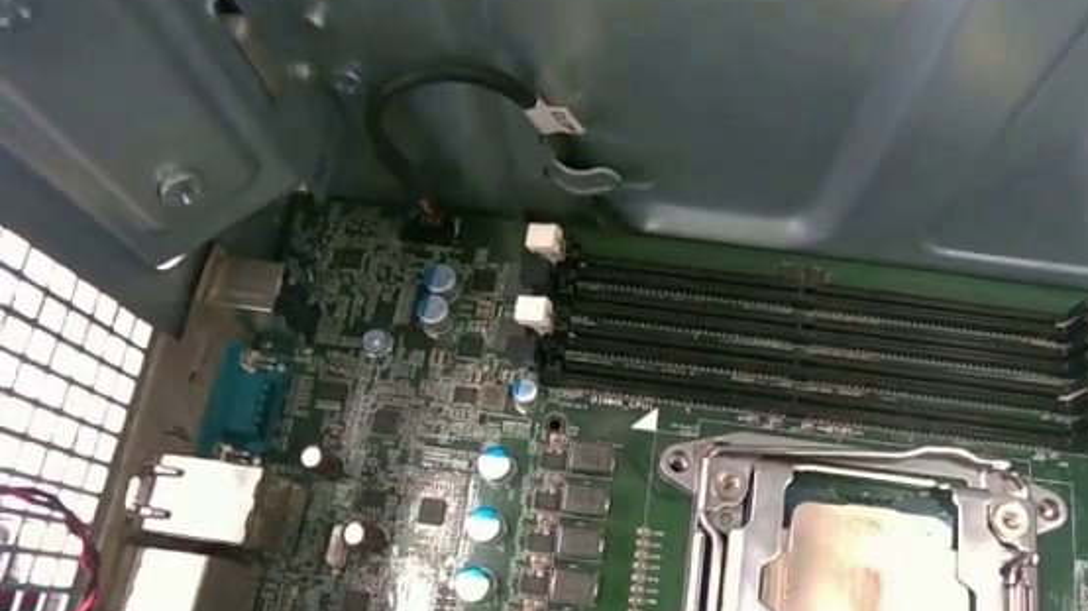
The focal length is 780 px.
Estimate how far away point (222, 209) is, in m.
0.157
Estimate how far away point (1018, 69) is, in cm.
14.3
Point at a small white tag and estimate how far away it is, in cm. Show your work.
Position in the image: (552, 118)
Edge pixels: (527, 111), (585, 132)
Apparent size = √((585 − 527)² + (132 − 111)²) = 62 px
Real size ≈ 1.4 cm
Depth = focal length × real size / apparent size = 780 × 1.4 / 62 = 17.6 cm
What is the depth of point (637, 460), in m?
0.196
